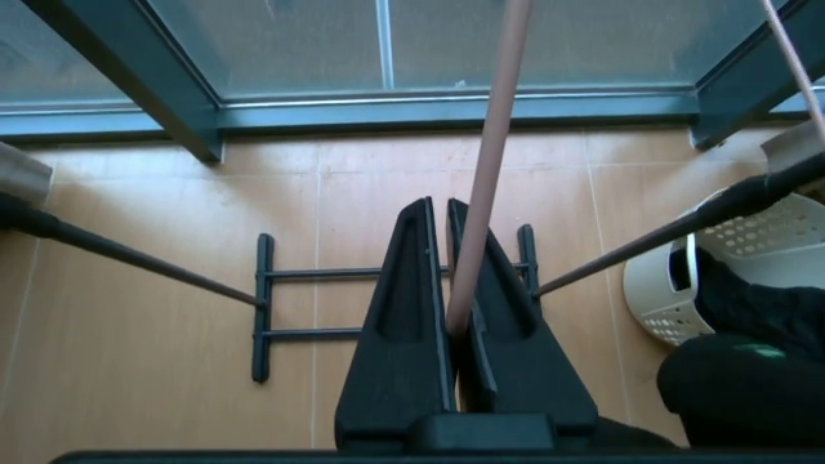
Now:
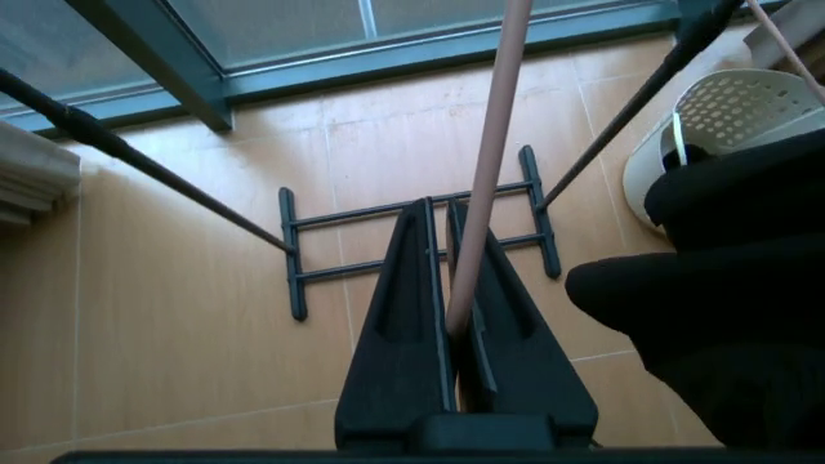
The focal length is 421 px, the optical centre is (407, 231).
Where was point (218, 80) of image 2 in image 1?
[213, 109]
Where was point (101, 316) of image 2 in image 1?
[41, 347]
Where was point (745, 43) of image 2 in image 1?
[763, 149]
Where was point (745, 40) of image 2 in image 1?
[763, 146]
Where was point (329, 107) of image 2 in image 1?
[326, 153]
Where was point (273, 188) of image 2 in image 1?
[254, 232]
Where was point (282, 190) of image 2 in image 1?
[263, 235]
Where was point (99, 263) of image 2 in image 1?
[51, 287]
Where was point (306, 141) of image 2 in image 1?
[296, 185]
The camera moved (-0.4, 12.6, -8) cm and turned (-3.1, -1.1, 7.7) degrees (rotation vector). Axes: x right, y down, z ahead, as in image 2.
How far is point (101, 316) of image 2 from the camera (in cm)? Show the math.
Match in image 1: (41, 347)
Lens distortion: small
Corrected for the turn = (41, 347) rotated by (3.1, 1.1, -7.7) degrees = (77, 367)
Disparity in y = 367 - 316 = 51 px
Pixels from centre = 367 - 231 = 136 px
Depth = (focal length * move down - pixels from centre * move ahead) / disparity = (421 * 12.6 - 136 * (-8)) / 51 = (5304.6 - (-1088)) / 51 = 6392.6 / 51 = 125.3 cm
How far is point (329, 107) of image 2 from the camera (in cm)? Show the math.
Match in image 1: (326, 153)
Lens distortion: small
Corrected for the turn = (326, 153) rotated by (3.1, 1.1, -7.7) degrees = (322, 141)
Disparity in y = 141 - 107 = 34 px
Pixels from centre = 141 - 231 = -90 px
Depth = (focal length * move down - pixels from centre * move ahead) / disparity = (421 * 12.6 - (-90) * (-8)) / 34 = (5304.6 - 720) / 34 = 4584.6 / 34 = 134.8 cm
